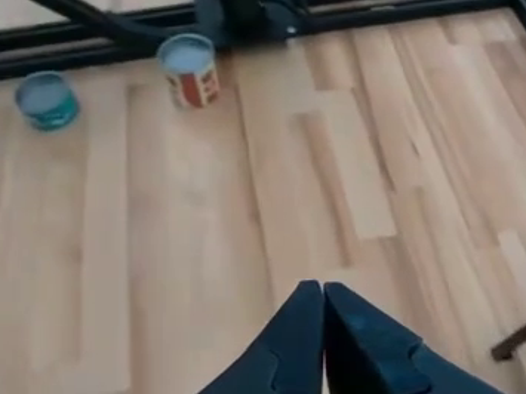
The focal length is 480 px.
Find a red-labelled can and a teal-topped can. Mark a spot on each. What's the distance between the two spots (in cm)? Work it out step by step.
Red-labelled can: at (193, 71), depth ≈ 53.2 cm
Teal-topped can: at (45, 98), depth ≈ 55.4 cm
Gap across the image ≈ 17.8 cm
Depth gap = 55.4 - 53.2 = 2.2 cm
Total distance = √(gap across the image² + depth gap²) = √(17.8² + 2.2²) = 17.9 cm
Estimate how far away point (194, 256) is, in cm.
48.4
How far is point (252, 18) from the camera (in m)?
0.608
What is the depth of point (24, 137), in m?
0.567
